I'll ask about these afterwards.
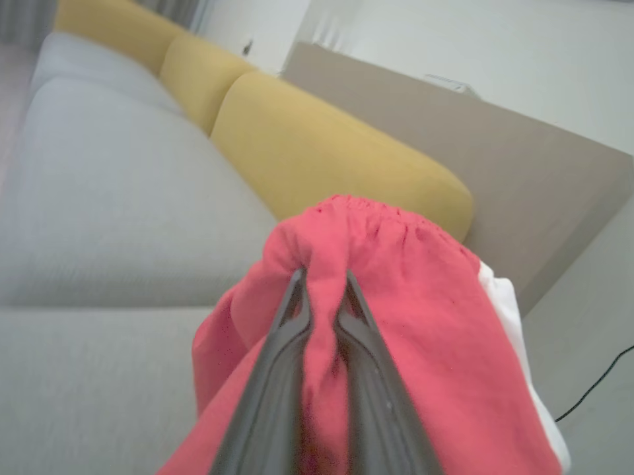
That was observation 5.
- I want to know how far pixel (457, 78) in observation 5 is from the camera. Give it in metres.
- About 1.23m.
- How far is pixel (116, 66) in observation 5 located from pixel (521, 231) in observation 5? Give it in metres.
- About 1.96m.
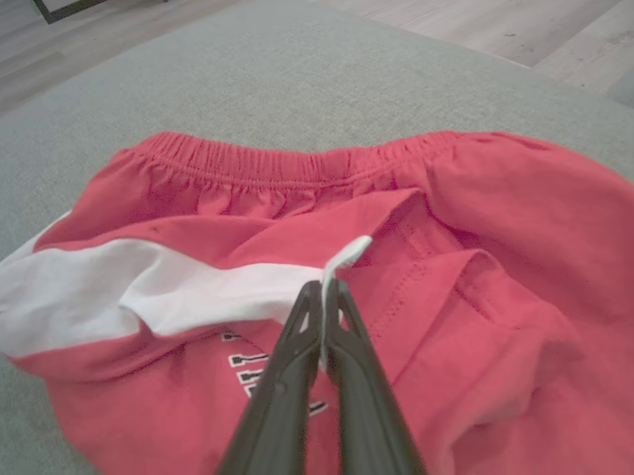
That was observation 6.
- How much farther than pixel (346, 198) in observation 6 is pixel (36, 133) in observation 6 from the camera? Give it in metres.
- About 0.15m.
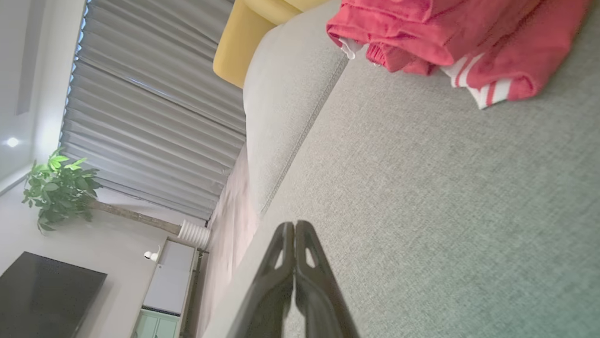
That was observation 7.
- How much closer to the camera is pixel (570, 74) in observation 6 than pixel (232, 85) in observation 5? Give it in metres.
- 0.56m.
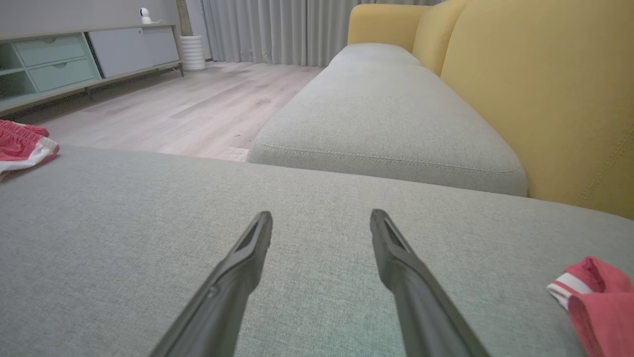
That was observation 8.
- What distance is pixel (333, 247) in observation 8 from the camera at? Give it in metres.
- About 0.20m.
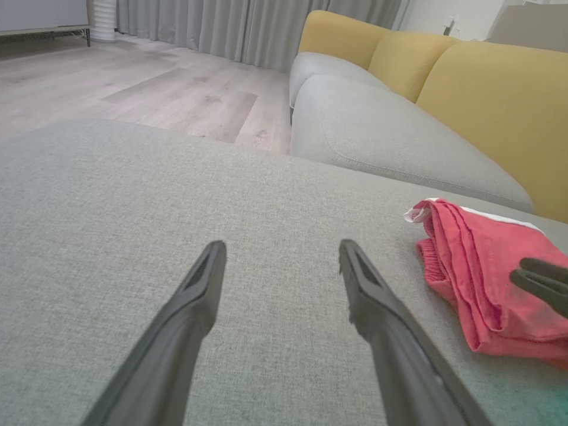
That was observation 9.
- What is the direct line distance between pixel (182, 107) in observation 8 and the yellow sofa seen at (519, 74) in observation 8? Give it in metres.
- About 1.90m.
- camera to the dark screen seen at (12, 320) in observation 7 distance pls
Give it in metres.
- About 1.80m.
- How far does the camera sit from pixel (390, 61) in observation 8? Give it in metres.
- About 1.21m.
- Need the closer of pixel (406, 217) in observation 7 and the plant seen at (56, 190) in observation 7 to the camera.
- Pixel (406, 217) in observation 7.
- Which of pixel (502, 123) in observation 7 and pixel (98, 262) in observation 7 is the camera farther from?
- Pixel (98, 262) in observation 7.
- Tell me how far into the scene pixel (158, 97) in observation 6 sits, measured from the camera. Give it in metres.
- About 0.29m.
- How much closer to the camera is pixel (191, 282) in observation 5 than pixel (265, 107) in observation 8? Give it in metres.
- 1.20m.
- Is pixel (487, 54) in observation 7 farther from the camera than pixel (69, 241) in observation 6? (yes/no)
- Yes.
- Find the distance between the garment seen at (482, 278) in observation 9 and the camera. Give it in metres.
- About 0.20m.
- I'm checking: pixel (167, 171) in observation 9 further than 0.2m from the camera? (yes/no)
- Yes.
